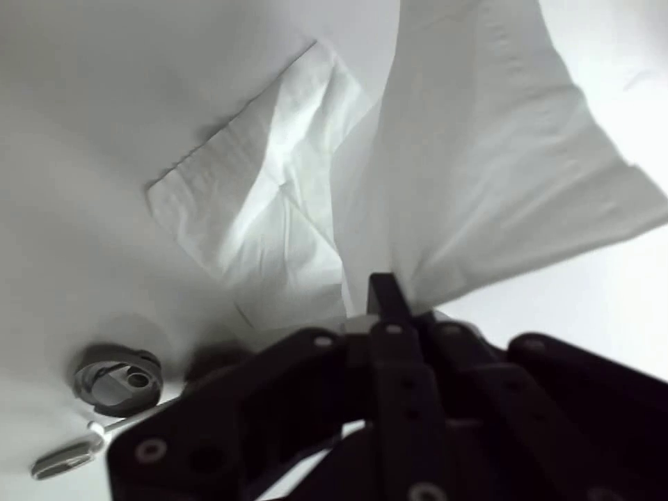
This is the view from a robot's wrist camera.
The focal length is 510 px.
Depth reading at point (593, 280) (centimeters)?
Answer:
50.7 centimeters
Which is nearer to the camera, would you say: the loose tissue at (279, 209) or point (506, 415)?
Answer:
point (506, 415)
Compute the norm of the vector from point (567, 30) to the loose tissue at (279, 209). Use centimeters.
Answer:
26.6 centimeters
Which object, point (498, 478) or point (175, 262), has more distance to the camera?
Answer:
point (175, 262)
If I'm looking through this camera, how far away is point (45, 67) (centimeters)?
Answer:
38.3 centimeters
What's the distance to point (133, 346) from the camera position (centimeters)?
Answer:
49.9 centimeters
